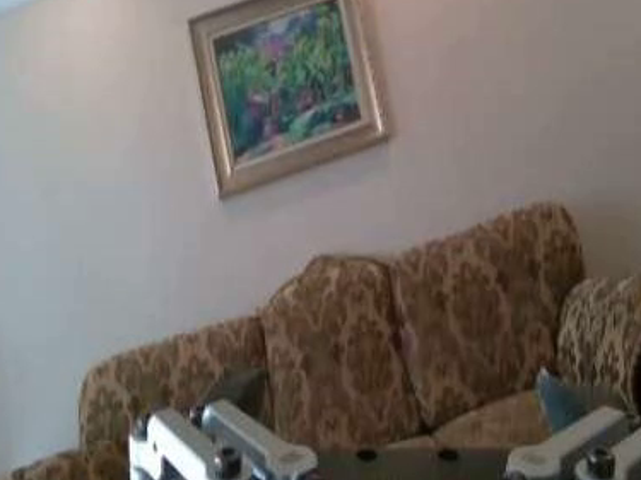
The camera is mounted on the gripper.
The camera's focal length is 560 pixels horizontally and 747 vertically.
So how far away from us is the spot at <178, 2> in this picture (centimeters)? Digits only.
267.9
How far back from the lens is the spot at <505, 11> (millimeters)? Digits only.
2543
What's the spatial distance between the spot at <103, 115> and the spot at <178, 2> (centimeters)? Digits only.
53.3
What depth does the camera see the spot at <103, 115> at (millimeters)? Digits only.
2675
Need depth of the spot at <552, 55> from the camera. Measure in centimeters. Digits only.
251.1
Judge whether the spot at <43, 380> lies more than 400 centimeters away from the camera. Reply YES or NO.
NO
